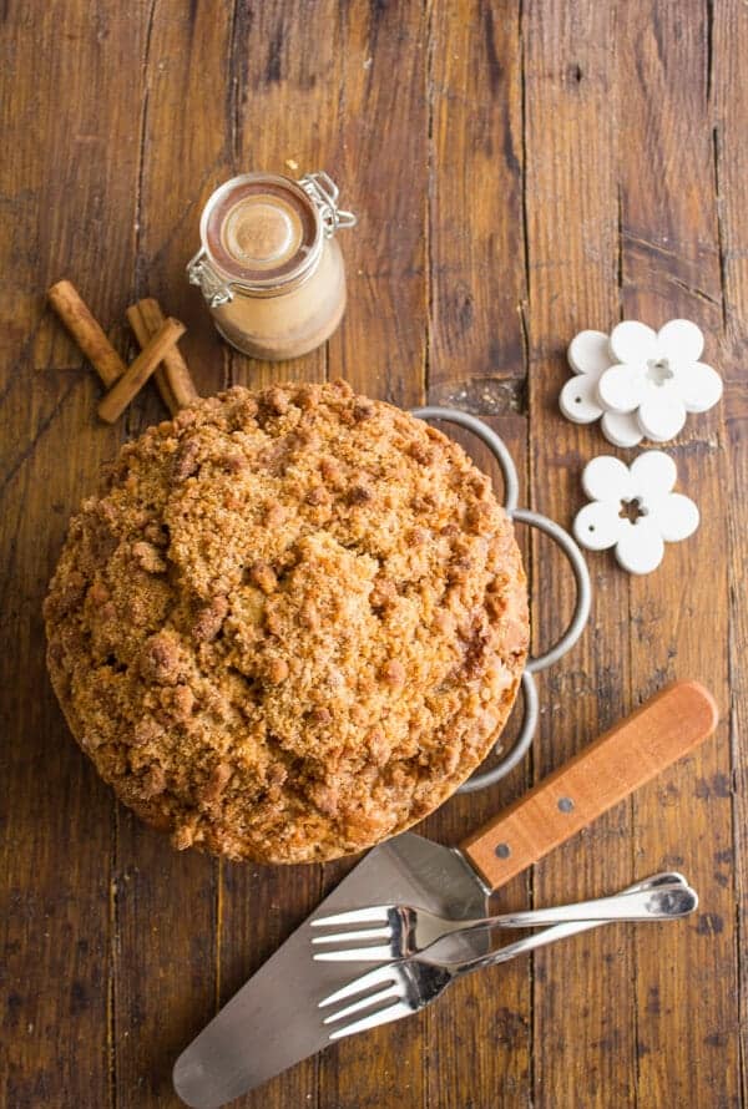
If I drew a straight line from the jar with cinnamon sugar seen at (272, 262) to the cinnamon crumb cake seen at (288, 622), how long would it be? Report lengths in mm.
157

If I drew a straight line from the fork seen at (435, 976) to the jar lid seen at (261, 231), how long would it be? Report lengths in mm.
309

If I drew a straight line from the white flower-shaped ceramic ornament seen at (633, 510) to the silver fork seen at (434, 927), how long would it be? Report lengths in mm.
198

